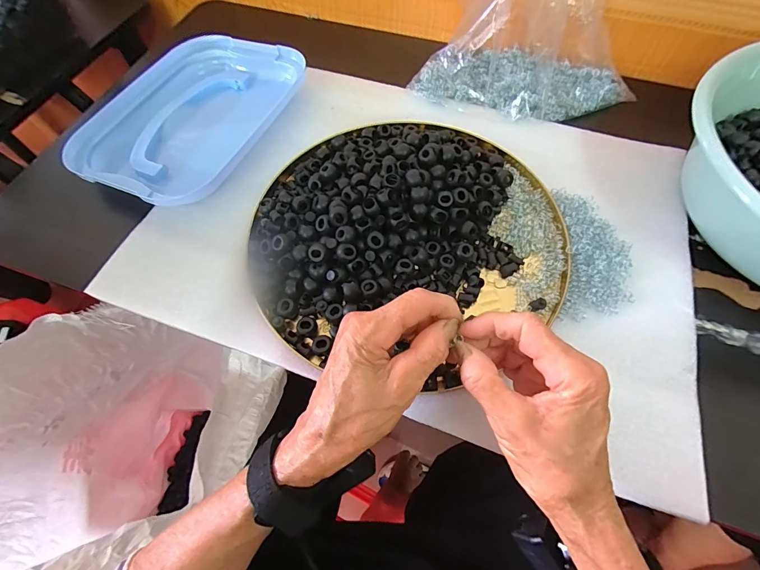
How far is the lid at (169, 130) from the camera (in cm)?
44.3
